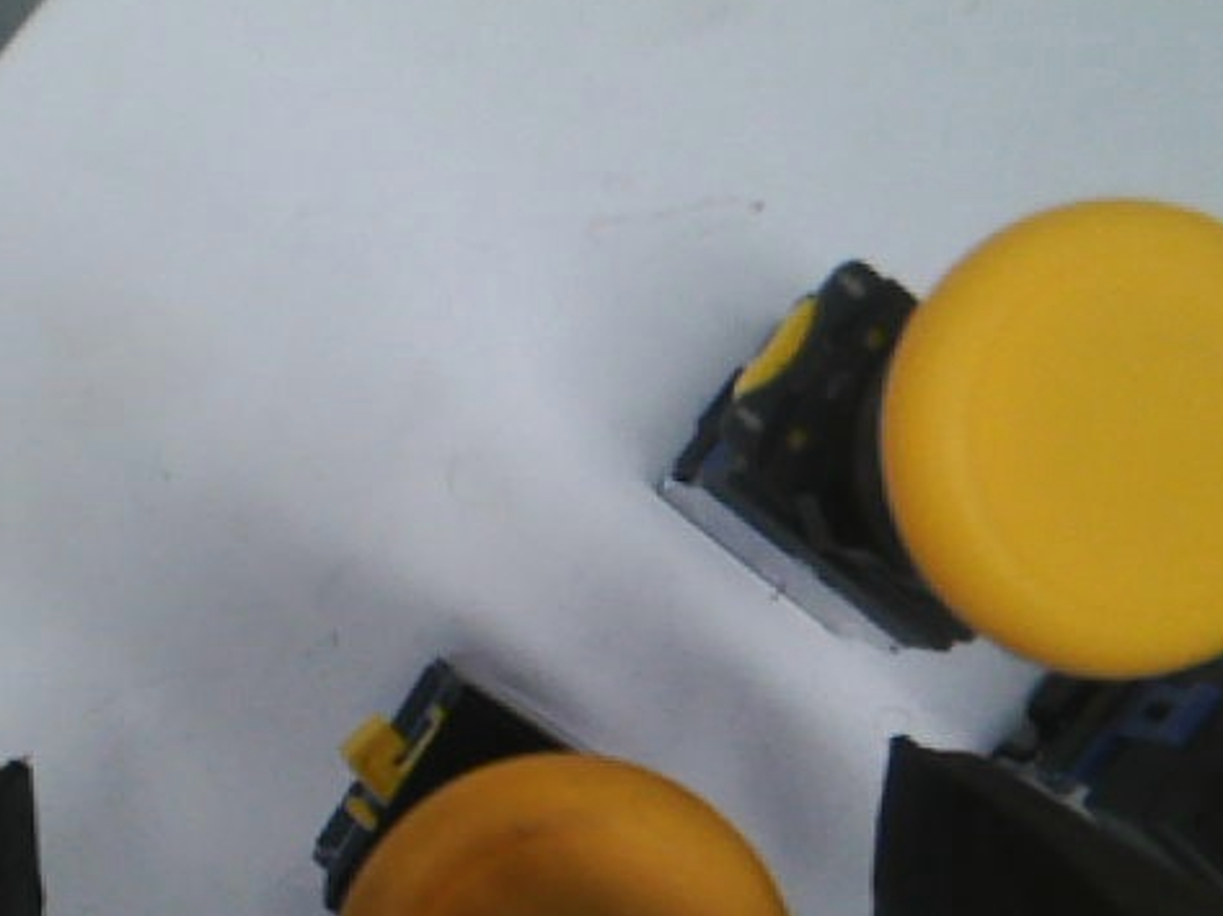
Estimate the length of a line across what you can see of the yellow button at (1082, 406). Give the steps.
Physical size ≈ 3.8 cm
Edge pixels: (1082, 205), (1082, 674)
Size in the image = 674 - 205 = 469 px
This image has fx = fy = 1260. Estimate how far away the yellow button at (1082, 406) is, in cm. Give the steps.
Distance from the camera = focal length × physical size / size in the image = 1260 × 3.8 / 469 = 10.2 cm
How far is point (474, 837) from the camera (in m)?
0.099
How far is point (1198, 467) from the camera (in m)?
0.103
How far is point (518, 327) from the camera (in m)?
0.173
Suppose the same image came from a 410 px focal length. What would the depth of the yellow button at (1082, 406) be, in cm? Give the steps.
Distance from the camera = focal length × physical size / size in the image = 410 × 3.8 / 469 = 3.3 cm
